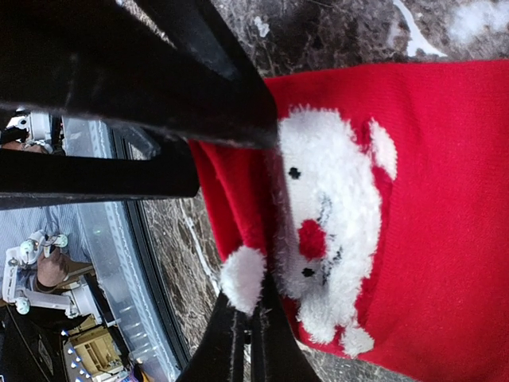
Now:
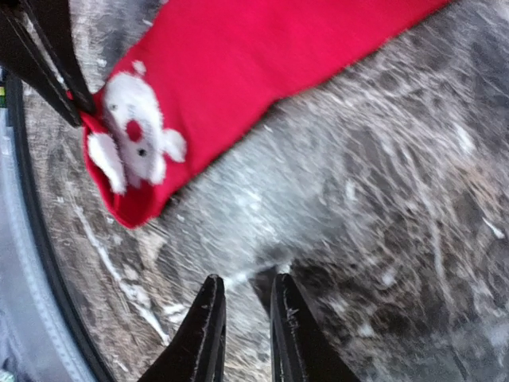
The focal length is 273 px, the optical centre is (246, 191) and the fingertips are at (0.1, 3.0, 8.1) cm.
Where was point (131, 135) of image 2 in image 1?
[305, 246]
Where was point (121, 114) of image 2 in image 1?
[302, 196]
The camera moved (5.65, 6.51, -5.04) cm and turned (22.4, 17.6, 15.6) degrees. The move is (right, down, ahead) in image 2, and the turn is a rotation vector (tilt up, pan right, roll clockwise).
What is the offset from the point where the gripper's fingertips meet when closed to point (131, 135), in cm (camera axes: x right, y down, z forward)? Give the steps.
Match in image 1: (305, 246)
Lens distortion: significant, but it mostly cancels in the depth
Without the rotation = (305, 246) rotated by (-22.4, -17.6, -15.6) degrees = (253, 359)
Parallax in y = 359 - 135 = 224 px
Pixels from centre = 359 - 191 = 168 px
Depth = (focal length * move down - pixels from centre * move ahead) / parallax = (273 * 6.51 - 168 * (-5.04)) / 224 = (1777.23 - (-846.72)) / 224 = 2623.95 / 224 = 11.7 cm
Right of the camera ≈ -5.3 cm
Down from the camera ≈ -2.6 cm
Offset = (right, down, depth) - fingertips = (-5.3, -2.6, 11.7) - (0.1, 3.0, 8.1) = (-5.4, -5.6, 3.6) cm
Between the fingers? no
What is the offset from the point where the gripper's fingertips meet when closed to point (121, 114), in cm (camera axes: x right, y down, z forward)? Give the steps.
Match in image 1: (302, 196)
Lens distortion: significant, but it mostly cancels in the depth
Without the rotation = (302, 196) rotated by (-22.4, -17.6, -15.6) degrees = (233, 303)
Parallax in y = 303 - 114 = 189 px
Pixels from centre = 303 - 191 = 112 px
Depth = (focal length * move down - pixels from centre * move ahead) / parallax = (273 * 6.51 - 112 * (-5.04)) / 189 = (1777.23 - (-564.48)) / 189 = 2341.71 / 189 = 12.4 cm
Right of the camera ≈ -6.3 cm
Down from the camera ≈ -3.9 cm
Offset = (right, down, depth) - fingertips = (-6.3, -3.9, 12.4) - (0.1, 3.0, 8.1) = (-6.4, -6.9, 4.3) cm
Between the fingers? no
